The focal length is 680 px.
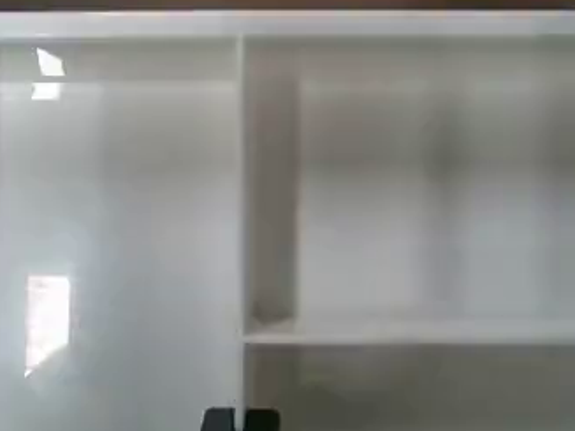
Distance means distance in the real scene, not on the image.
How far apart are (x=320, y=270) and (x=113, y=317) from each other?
0.057 m

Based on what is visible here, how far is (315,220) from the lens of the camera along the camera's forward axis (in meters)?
0.185

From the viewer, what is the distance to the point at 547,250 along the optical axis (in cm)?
18.3

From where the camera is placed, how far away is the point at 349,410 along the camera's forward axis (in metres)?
0.183

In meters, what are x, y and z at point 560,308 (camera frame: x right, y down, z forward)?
(0.072, 0.025, 0.179)

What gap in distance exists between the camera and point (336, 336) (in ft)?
0.578

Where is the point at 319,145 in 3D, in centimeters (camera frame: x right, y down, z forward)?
(0.9, -1.9, 18.6)

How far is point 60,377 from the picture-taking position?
0.182 meters

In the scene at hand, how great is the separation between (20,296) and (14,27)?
0.234 feet

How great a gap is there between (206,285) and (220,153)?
3.6cm

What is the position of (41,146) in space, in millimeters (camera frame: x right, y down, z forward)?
(-68, -19, 188)

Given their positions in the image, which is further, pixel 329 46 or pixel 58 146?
pixel 58 146

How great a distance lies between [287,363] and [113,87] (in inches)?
3.50

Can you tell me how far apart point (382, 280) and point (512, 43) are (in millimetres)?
68

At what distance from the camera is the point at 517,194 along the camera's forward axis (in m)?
0.185

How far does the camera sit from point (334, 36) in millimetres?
163

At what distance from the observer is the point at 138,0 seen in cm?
33.1

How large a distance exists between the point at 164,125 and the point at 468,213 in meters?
0.086

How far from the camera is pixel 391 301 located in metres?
0.182
